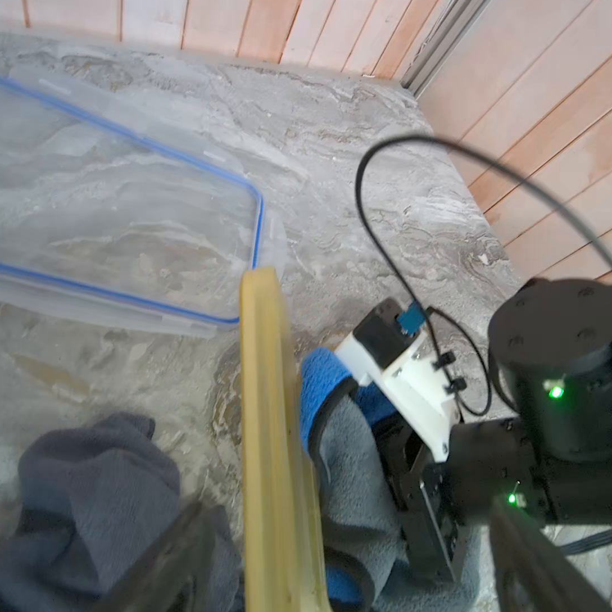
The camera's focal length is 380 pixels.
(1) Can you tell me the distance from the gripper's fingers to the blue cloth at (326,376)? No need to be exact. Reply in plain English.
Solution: My estimate: 0.12 m.
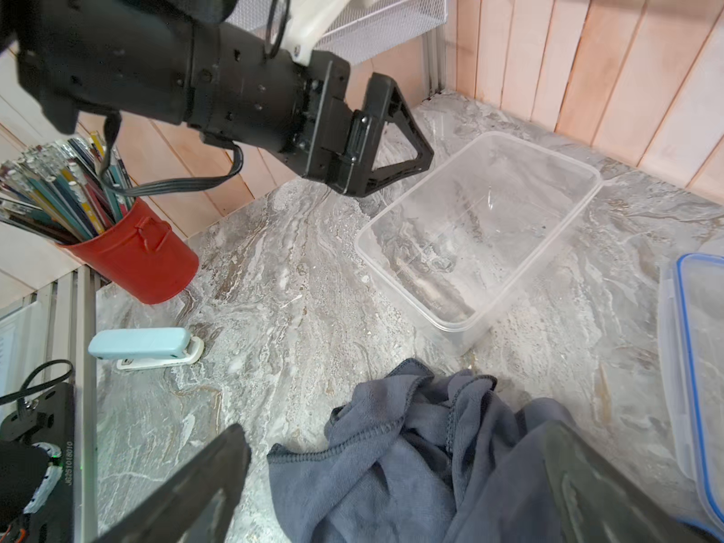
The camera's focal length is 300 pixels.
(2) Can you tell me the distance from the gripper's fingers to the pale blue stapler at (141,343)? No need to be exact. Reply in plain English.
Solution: My estimate: 0.37 m.
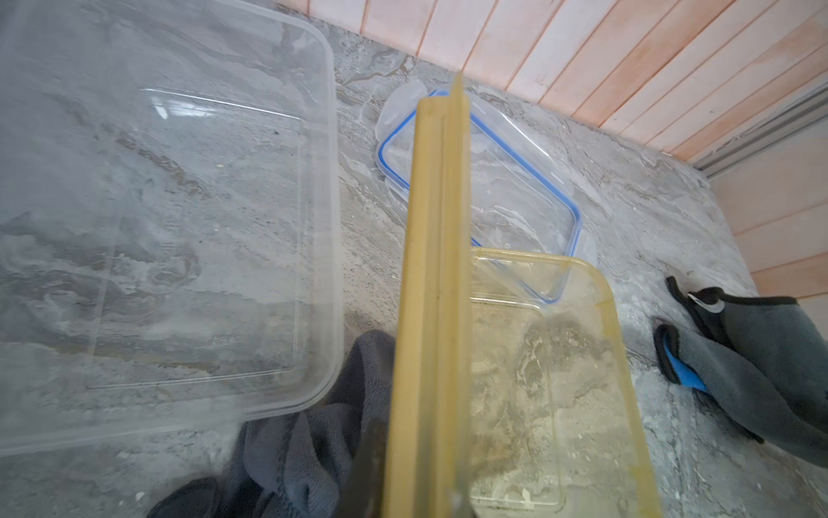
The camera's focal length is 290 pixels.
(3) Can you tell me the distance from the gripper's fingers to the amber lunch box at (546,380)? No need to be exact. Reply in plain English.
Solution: My estimate: 0.22 m.
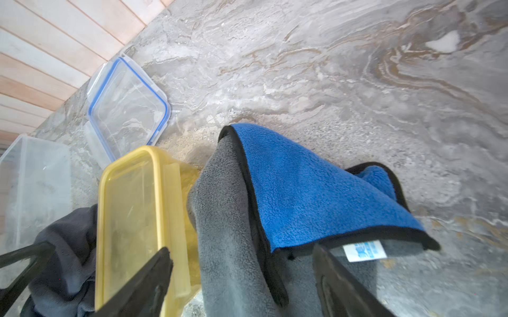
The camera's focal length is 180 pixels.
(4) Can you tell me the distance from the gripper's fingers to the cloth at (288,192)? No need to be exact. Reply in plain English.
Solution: My estimate: 0.09 m.
